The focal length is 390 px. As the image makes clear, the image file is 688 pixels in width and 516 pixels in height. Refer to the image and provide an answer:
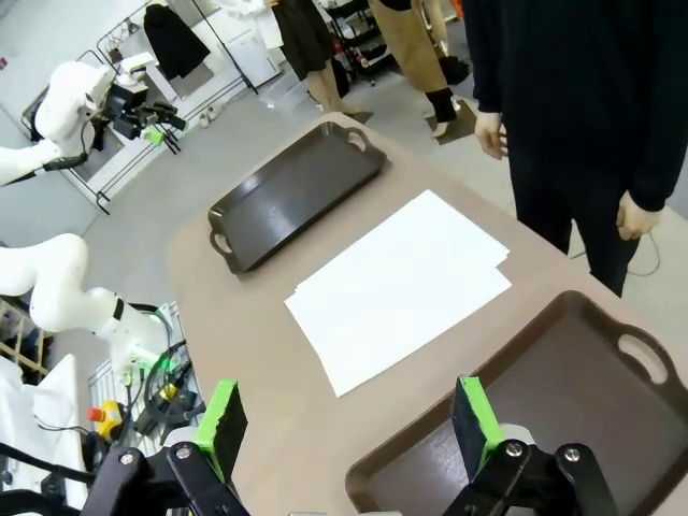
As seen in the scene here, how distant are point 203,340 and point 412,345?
0.413 meters

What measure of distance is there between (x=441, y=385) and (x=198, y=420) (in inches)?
22.44

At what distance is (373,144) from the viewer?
2.761 ft

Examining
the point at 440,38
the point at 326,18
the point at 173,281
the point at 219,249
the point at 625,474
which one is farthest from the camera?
the point at 326,18

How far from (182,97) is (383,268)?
4.279 meters

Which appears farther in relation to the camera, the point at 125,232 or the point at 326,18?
the point at 125,232

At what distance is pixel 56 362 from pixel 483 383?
11.911 ft

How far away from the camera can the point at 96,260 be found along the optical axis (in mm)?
3421

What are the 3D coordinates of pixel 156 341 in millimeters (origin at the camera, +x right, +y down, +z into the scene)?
(-489, 181, 913)

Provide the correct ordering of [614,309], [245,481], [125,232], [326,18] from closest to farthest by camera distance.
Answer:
[614,309]
[245,481]
[326,18]
[125,232]

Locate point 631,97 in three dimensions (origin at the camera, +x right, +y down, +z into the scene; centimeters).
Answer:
(42.9, -26.1, 42.7)

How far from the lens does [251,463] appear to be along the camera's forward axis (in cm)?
52.6

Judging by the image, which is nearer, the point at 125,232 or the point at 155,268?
the point at 155,268

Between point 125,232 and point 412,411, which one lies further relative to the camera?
point 125,232

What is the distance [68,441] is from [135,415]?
0.306 meters

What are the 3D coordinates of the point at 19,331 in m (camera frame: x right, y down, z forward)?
(-2.987, 0.554, 2.632)

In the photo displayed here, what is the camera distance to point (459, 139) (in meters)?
2.059

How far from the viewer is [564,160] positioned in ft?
2.072

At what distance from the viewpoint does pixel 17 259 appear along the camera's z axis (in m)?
0.639

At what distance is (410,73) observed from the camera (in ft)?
6.124

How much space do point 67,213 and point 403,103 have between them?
13.475ft

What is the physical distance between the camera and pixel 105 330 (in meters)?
0.817

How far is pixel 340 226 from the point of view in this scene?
0.737 meters
